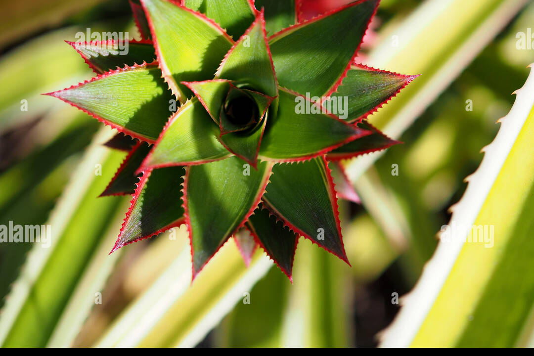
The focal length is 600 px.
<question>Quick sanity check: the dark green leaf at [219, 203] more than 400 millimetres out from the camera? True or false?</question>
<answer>false</answer>
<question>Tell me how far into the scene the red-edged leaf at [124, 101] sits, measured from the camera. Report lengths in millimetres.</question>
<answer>198</answer>
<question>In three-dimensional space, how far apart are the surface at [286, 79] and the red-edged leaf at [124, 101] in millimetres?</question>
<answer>55</answer>
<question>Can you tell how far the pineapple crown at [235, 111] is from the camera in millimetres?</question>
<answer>207</answer>
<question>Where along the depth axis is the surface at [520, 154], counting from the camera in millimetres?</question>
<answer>234</answer>
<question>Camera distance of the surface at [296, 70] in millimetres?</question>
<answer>209</answer>
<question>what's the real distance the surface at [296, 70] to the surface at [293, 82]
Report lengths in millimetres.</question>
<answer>4</answer>
